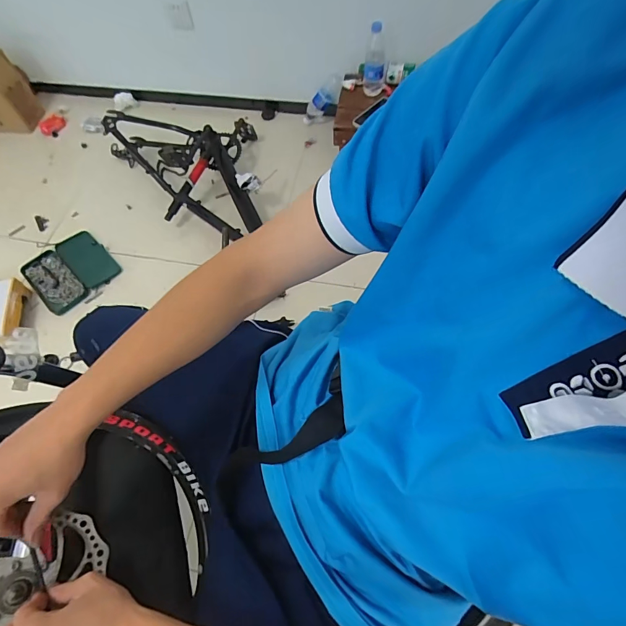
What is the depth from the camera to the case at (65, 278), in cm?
123.5
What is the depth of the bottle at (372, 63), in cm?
126.6
